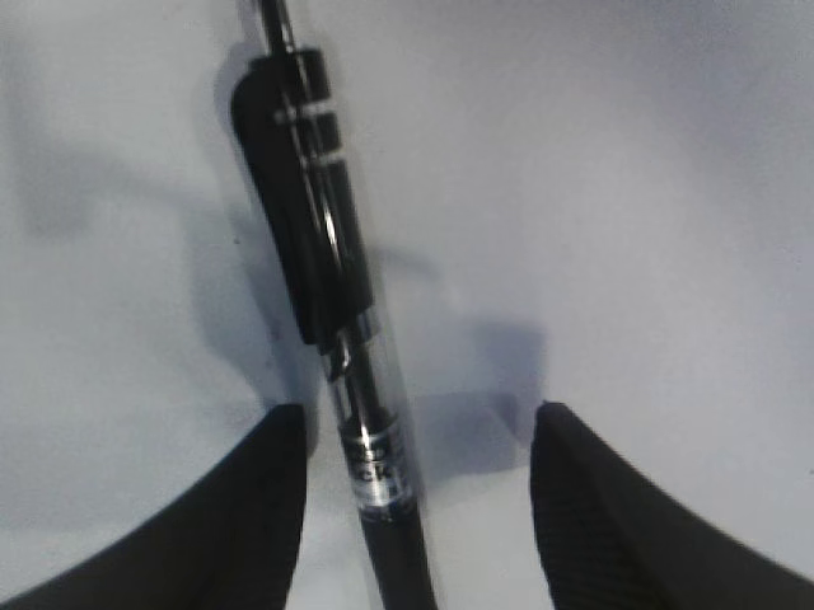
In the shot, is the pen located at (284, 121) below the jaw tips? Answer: no
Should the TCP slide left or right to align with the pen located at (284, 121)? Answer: left
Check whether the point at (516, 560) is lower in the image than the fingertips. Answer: yes
